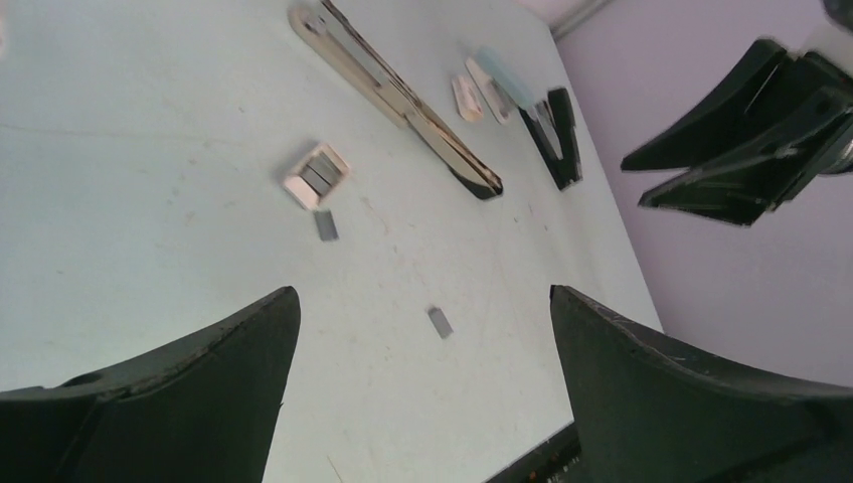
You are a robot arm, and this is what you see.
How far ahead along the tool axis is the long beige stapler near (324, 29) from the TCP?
Roughly 337 mm
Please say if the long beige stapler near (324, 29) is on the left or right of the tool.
Left
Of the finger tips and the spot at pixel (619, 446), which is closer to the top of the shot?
The finger tips
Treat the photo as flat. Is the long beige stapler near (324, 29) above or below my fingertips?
Above
